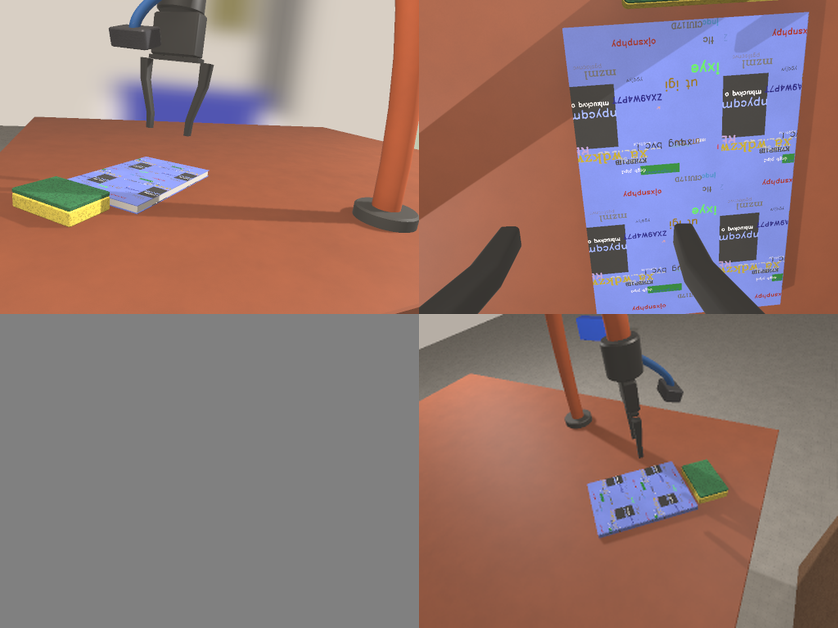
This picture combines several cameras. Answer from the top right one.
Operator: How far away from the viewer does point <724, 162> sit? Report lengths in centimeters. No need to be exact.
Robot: 22
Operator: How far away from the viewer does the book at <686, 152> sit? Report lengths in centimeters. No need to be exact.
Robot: 22
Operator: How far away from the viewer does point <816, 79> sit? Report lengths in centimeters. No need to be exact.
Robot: 22
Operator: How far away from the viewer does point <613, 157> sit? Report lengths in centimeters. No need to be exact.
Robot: 21
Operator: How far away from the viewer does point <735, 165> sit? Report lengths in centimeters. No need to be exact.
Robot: 22
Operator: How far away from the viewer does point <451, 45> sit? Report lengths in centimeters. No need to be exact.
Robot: 20
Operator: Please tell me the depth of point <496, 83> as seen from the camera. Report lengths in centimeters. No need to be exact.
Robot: 21
